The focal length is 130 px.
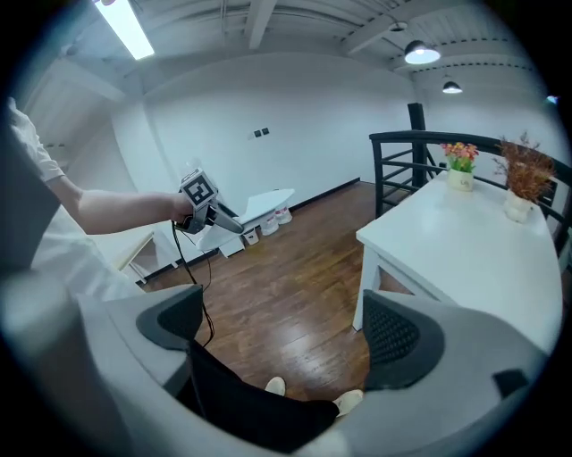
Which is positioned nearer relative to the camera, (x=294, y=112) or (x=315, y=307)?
(x=315, y=307)

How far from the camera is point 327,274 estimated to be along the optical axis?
1160 millimetres

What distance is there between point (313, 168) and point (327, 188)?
0.521 m

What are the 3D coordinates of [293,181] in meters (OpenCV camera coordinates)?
(0.151, -0.749, 2.288)

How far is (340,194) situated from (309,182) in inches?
27.32

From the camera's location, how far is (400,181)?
1.955 m

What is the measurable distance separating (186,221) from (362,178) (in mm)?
3361

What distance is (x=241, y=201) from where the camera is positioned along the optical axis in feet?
6.921

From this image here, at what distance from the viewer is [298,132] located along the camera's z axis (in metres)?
1.985

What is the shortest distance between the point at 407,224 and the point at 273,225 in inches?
72.83

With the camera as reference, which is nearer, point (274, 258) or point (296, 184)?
point (274, 258)

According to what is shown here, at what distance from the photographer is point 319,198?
2.588 meters

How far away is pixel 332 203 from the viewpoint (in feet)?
7.599

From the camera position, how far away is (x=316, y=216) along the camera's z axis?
2.101m

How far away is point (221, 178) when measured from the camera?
6.135ft

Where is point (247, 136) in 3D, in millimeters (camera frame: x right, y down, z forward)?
(-564, -1324, 1771)

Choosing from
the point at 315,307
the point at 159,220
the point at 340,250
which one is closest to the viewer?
the point at 159,220
